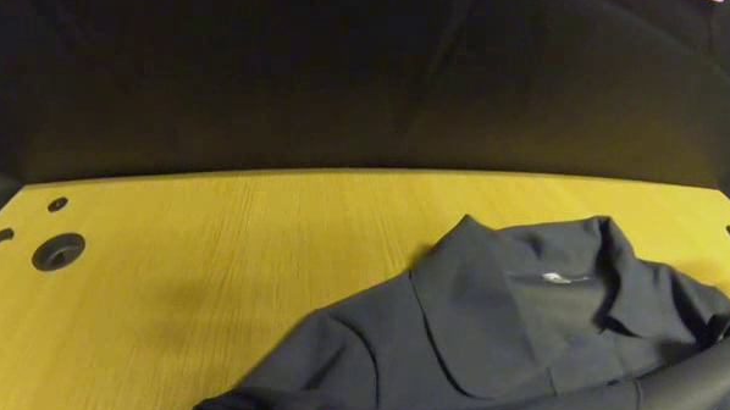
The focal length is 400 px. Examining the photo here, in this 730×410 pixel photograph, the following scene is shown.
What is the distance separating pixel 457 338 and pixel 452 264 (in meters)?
0.063

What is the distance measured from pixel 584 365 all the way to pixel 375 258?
0.177 m

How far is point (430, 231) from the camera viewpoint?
327 millimetres

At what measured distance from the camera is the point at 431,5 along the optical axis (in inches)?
10.13

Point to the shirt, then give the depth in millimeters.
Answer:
(486, 376), 198 millimeters

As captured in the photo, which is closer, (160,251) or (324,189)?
(160,251)

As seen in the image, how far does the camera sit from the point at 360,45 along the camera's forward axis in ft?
0.929

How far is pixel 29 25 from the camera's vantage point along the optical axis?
0.628 ft

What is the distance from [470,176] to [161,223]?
1.030 feet

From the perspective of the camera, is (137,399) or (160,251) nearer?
(137,399)

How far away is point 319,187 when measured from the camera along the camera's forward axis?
372 millimetres

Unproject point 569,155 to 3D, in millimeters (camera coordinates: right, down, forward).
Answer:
(239, -70, 407)

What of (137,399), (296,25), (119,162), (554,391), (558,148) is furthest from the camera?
(558,148)

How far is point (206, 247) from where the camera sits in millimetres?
284

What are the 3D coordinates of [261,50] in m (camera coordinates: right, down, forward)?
(-0.073, -0.138, 0.275)

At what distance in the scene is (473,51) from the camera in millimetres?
295

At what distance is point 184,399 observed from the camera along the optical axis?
6.64 inches

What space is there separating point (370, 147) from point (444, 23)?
15.5 centimetres
